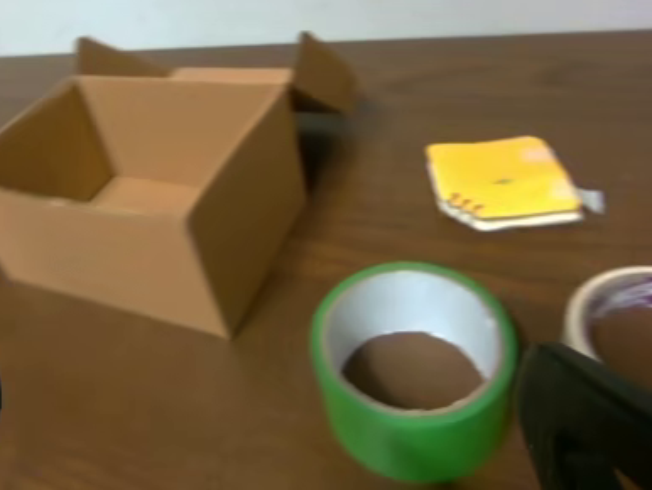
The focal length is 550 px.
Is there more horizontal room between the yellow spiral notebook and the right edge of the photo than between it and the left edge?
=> no
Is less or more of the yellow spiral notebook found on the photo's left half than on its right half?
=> less
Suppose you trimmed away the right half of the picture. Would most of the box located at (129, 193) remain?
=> yes
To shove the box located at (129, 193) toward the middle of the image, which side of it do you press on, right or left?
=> left
